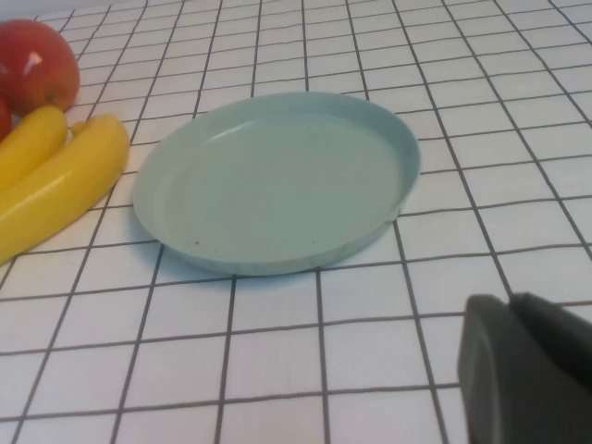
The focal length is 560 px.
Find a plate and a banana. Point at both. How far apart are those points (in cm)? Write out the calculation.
Plate: at (276, 184), depth ≈ 39.6 cm
Banana: at (50, 198), depth ≈ 37.1 cm
Offset in the image plane ≈ 14.7 cm
Depth offset = 39.6 - 37.1 = 2.5 cm
Distance = √(offset in the image plane² + depth offset²) = √(14.7² + 2.5²) = 14.9 cm
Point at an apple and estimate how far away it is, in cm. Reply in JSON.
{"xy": [40, 74], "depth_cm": 46.6}
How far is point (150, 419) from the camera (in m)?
0.273
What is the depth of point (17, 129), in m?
0.422
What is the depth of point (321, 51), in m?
0.561
